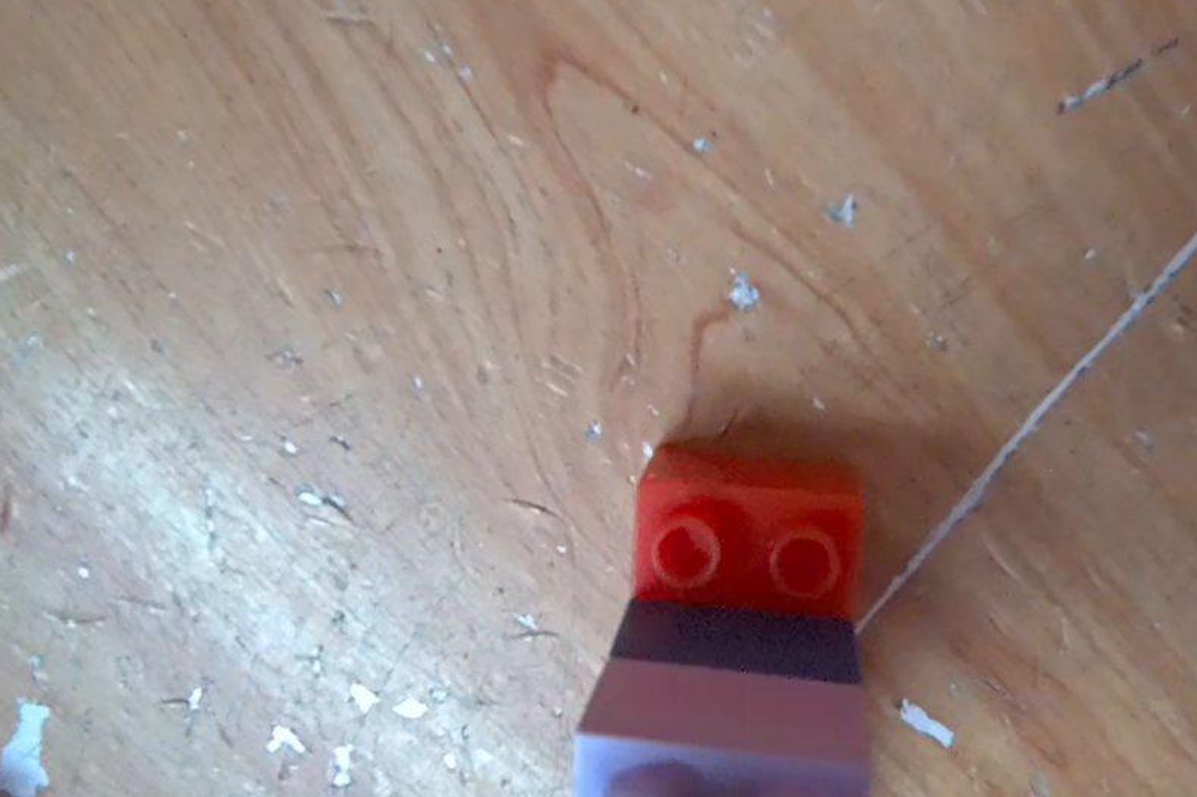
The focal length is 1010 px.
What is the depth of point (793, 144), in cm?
14.6
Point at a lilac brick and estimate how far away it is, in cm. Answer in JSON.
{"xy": [702, 744], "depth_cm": 11.0}
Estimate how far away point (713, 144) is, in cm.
14.7
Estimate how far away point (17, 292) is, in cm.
16.2
